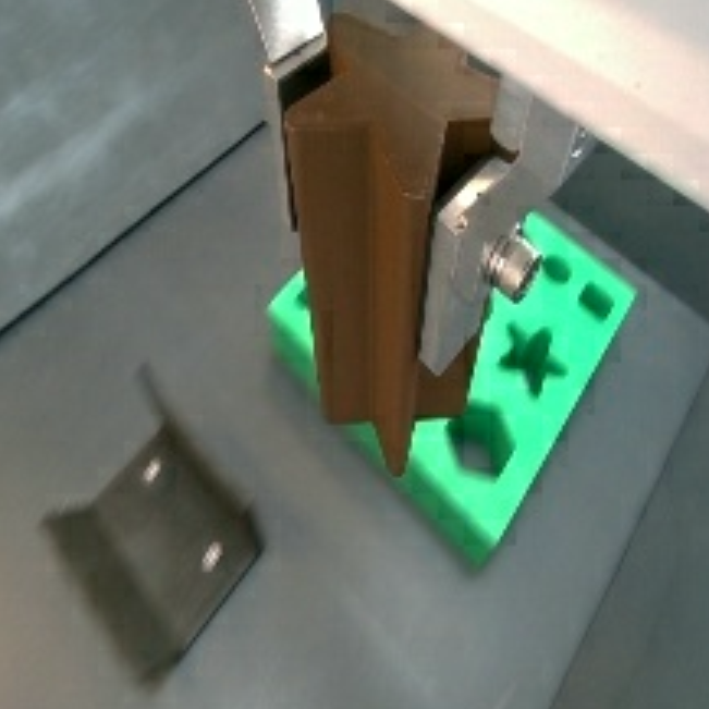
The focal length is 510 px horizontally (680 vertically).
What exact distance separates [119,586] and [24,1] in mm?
416

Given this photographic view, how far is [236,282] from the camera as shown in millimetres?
505

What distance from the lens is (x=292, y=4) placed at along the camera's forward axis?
12.8 cm

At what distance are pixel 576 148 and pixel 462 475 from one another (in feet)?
0.987

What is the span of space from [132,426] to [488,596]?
0.311 meters

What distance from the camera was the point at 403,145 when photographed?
0.110m

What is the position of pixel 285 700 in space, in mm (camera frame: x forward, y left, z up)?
(351, 48, -181)

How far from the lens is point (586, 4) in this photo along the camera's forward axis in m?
0.064

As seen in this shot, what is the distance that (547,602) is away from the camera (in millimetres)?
384

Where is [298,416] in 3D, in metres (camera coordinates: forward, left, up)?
(0.445, 0.048, -0.041)

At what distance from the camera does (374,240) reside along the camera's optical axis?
12.7 centimetres

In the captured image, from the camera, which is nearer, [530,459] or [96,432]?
[530,459]

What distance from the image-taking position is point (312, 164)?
0.386 feet

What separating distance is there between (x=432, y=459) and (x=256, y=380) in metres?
0.173

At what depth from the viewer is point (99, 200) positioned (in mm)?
507

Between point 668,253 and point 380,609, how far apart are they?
14.97 inches

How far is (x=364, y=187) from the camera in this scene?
0.121 m

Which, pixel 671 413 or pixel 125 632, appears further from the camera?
pixel 671 413

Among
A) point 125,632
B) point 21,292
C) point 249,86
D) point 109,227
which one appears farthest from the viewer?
point 249,86

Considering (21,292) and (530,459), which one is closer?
(530,459)

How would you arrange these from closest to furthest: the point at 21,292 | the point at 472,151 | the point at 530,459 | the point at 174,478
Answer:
the point at 472,151 < the point at 530,459 < the point at 174,478 < the point at 21,292

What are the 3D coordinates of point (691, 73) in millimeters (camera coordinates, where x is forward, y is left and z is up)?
(58, -38, 24)

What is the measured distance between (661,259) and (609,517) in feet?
0.711
